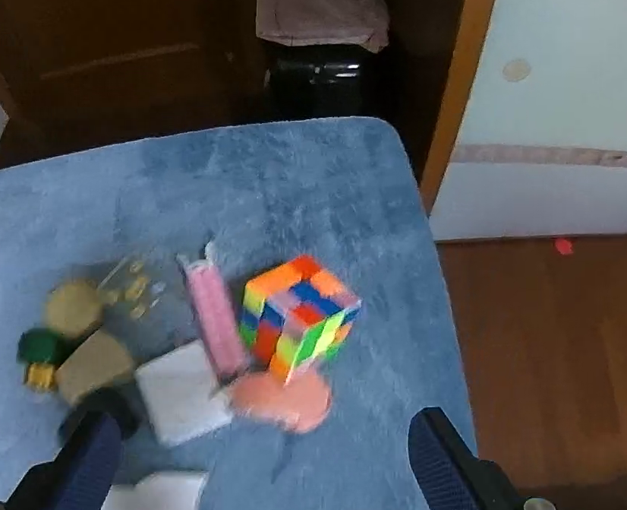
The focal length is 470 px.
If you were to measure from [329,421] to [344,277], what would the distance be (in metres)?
0.114

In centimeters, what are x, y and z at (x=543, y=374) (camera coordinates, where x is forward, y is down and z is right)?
(100.6, 27.3, 55.8)

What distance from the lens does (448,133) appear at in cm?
79.5

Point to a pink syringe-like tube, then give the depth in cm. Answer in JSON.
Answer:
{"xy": [214, 318], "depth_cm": 33.4}

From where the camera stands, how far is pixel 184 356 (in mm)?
311

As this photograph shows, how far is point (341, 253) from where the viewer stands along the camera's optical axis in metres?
0.383

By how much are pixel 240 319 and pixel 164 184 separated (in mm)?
159

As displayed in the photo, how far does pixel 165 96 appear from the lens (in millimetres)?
1433

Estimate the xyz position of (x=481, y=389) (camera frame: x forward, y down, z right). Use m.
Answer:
(0.993, 0.298, 0.389)

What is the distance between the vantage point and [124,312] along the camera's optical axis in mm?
329

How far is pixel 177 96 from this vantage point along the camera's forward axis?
4.720 ft

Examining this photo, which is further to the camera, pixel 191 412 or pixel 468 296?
pixel 468 296

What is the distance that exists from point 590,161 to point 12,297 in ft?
3.569

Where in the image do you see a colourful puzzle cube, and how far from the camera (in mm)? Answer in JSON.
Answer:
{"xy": [299, 318], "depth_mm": 283}

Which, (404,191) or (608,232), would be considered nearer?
(404,191)

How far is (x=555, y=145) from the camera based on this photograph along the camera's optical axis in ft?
2.841

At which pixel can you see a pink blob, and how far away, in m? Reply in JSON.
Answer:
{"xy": [284, 397], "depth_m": 0.302}

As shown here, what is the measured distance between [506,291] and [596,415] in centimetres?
39.4

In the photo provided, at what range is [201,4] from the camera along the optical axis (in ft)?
3.810

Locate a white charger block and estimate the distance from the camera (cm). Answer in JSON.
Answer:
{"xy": [181, 394], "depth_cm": 29.8}

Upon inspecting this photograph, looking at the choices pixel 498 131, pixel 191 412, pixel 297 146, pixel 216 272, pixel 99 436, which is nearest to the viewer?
pixel 99 436
